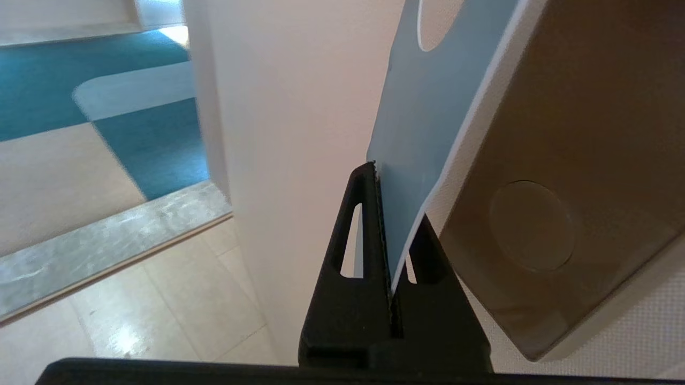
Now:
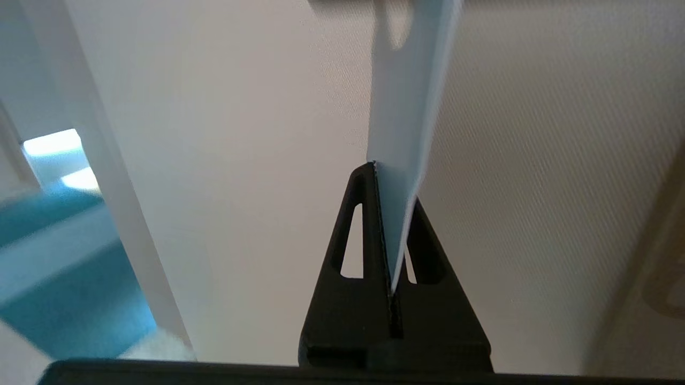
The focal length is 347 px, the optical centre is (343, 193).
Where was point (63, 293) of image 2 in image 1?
[145, 127]
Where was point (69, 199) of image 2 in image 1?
[164, 47]
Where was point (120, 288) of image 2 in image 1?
[188, 138]
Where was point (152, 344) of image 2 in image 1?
[201, 191]
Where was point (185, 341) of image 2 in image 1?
[227, 198]
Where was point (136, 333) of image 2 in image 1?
[192, 178]
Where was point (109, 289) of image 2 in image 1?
[179, 136]
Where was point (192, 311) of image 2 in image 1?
[236, 170]
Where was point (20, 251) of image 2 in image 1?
[119, 81]
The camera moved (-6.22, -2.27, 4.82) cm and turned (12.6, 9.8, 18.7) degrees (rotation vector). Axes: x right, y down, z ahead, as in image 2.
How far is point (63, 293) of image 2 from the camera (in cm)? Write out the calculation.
Match in image 1: (145, 127)
Lens distortion: small
Corrected for the turn = (145, 127) rotated by (-12.6, -9.8, -18.7) degrees = (57, 285)
Shift in y = 285 - 293 = -8 px, too small to triangulate
Estimated depth ≈ 138.7 cm
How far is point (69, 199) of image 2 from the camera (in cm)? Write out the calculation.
Match in image 1: (164, 47)
Lens distortion: small
Corrected for the turn = (164, 47) rotated by (-12.6, -9.8, -18.7) degrees = (64, 195)
Shift in x = 64 - 69 = -5 px, too small to triangulate
Estimated depth ≈ 206.5 cm
